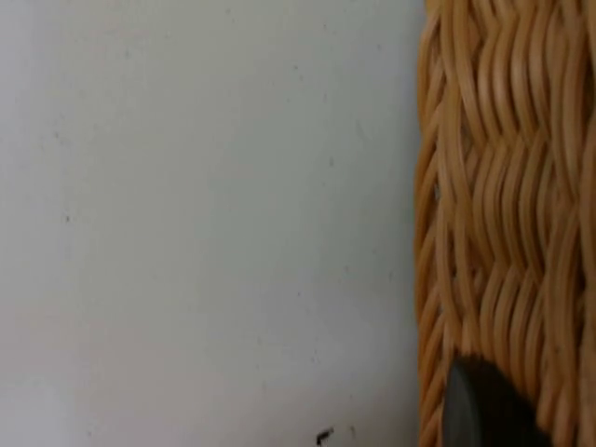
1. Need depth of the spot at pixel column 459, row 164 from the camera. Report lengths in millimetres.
Roughly 142 millimetres.
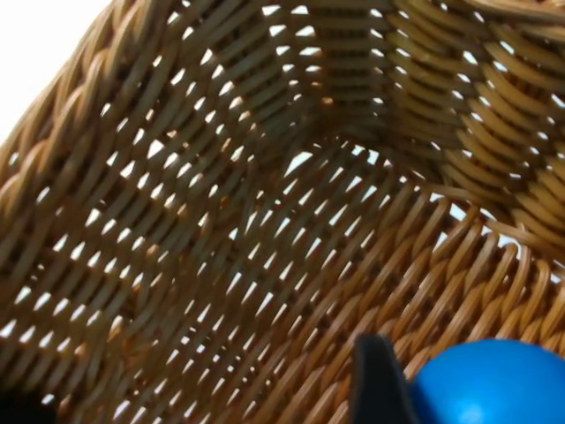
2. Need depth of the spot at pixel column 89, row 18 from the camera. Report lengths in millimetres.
Roughly 308 millimetres.
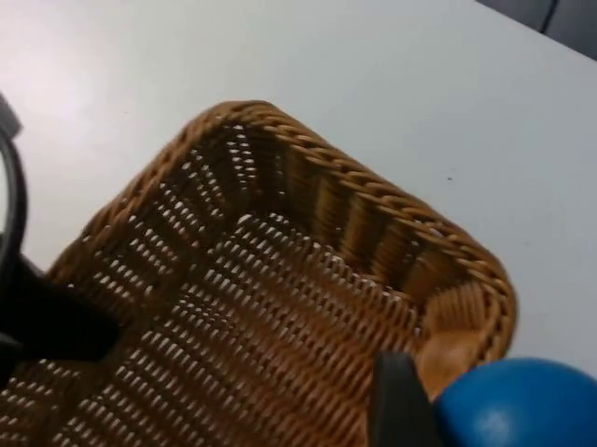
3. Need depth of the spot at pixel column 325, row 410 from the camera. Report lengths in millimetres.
Roughly 360 millimetres.
